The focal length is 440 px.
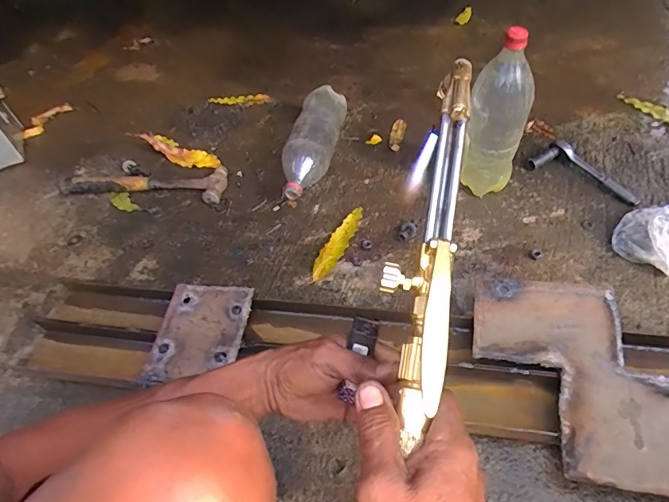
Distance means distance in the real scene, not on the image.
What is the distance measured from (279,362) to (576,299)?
17.46 inches

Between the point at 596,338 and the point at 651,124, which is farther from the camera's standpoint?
the point at 651,124

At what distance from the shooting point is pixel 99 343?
2.367 ft

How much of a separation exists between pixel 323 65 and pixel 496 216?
1.971 feet

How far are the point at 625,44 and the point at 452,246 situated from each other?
1099 mm

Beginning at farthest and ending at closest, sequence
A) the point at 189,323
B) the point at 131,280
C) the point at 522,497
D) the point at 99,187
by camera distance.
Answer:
the point at 99,187
the point at 131,280
the point at 189,323
the point at 522,497

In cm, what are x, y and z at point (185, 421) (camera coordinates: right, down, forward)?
(-8.4, 9.6, 25.8)

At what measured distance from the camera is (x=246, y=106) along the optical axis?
1.079 metres

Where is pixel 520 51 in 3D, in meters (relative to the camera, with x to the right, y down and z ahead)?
(0.254, -0.272, 0.589)

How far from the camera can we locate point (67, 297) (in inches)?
30.33

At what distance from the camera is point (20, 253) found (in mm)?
849

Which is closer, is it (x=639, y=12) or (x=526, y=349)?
(x=526, y=349)

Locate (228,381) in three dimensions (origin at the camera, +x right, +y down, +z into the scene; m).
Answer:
(-0.092, 0.114, 0.397)

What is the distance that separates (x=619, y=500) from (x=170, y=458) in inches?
20.75

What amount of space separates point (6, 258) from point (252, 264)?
0.445 m

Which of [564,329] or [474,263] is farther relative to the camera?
[474,263]

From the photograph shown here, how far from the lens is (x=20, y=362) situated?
2.352 feet

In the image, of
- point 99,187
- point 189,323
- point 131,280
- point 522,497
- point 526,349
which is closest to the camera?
point 522,497

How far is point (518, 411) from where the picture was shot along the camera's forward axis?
575 millimetres

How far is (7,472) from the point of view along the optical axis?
337mm

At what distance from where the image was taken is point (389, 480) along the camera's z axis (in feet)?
0.774

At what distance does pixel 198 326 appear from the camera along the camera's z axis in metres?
0.674

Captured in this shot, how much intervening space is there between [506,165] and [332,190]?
327 mm
